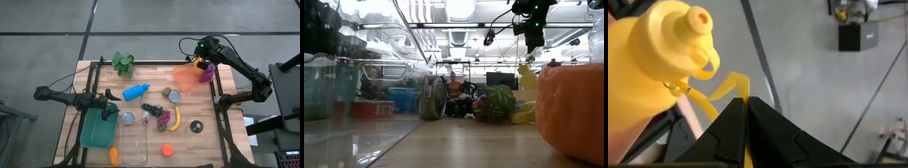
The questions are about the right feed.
[INFO] closer one (the spot at pixel (895, 8), the spot at pixel (630, 81)): The spot at pixel (630, 81).
[INFO] closer: the yellow bottle seen at (643, 81) or the spot at pixel (803, 72): The yellow bottle seen at (643, 81).
[INFO] measured depth of the spot at pixel (778, 79): 207 cm.
[INFO] the spot at pixel (817, 31) camera depth: 245 cm.
[INFO] the spot at pixel (795, 107) observed depth: 230 cm.
[INFO] dist the yellow bottle seen at (643, 81) to the spot at pixel (817, 31): 241 cm.
